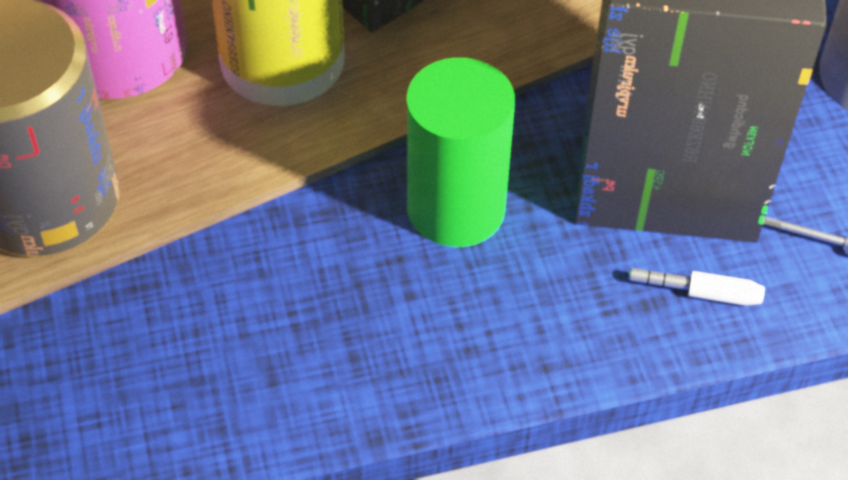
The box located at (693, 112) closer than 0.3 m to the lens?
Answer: no
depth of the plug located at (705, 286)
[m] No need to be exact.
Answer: 0.74 m
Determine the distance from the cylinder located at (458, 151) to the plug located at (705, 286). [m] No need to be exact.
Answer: 0.14 m
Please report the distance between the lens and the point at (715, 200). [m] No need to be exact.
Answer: 0.75 m
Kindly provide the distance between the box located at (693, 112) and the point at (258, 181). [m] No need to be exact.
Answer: 0.22 m
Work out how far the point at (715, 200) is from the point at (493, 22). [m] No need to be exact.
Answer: 0.18 m
